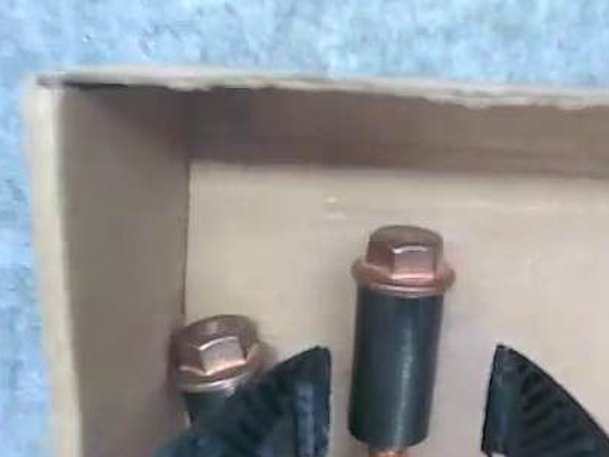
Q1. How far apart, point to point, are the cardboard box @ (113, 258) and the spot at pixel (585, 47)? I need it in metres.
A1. 0.097 m

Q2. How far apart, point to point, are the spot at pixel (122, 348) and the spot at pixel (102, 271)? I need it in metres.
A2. 0.017 m

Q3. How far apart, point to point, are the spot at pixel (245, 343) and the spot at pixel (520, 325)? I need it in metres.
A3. 0.060 m

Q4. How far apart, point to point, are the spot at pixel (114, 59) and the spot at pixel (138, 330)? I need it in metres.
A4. 0.056 m

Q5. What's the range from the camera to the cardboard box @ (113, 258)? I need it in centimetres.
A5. It's roughly 11.4 cm from the lens.

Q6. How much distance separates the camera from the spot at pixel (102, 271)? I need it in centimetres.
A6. 11.1 cm from the camera.

